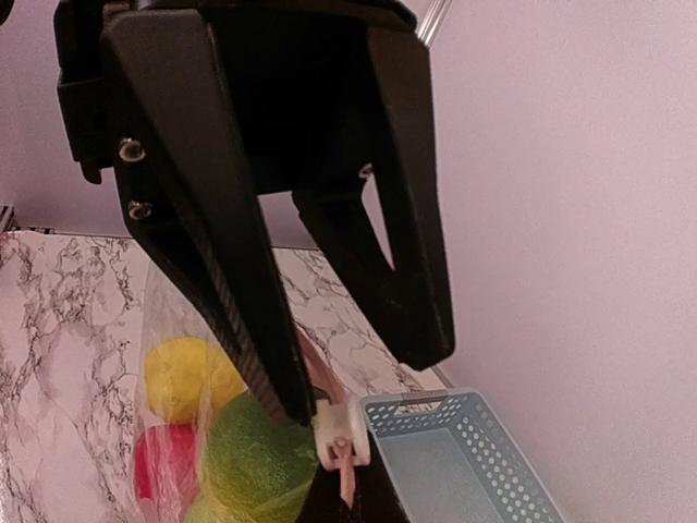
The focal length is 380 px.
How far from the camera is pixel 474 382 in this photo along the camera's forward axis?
0.606 m

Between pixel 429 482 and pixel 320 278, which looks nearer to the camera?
pixel 429 482

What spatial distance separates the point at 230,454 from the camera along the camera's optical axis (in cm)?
11.5

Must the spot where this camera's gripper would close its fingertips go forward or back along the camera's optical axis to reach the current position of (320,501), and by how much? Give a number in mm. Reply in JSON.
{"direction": "back", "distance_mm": 32}

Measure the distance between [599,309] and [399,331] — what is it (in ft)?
1.678

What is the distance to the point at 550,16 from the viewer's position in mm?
494

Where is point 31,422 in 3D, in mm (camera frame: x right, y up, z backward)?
(-320, -169, -271)

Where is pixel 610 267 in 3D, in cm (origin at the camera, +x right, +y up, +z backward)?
(38.2, -1.2, -43.6)

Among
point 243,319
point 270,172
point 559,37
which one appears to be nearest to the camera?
point 243,319

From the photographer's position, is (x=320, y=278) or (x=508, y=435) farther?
(x=320, y=278)

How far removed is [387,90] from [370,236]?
0.041 meters

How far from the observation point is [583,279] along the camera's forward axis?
469 mm

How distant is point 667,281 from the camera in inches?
14.39

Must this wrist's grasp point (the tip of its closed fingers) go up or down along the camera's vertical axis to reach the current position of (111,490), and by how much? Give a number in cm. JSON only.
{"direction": "down", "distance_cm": 16.9}

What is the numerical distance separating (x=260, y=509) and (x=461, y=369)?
60.0 cm

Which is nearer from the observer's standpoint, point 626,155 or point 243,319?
point 243,319

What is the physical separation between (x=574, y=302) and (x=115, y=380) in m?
0.622

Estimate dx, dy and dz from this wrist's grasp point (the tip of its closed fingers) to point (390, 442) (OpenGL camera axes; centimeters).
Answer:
(6.5, -19.4, -36.4)

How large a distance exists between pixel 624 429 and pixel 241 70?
597 millimetres

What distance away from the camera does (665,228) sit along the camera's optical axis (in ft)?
1.211

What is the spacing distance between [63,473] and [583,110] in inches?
31.70

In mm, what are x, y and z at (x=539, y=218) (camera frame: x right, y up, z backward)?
(314, 63, -532)

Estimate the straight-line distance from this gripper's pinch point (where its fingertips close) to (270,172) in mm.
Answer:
84

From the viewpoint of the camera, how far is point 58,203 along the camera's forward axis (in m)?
0.562

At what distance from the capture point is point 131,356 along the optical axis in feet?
1.343

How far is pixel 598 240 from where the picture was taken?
0.452 metres

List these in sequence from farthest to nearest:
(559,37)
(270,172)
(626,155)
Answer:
(559,37) → (626,155) → (270,172)
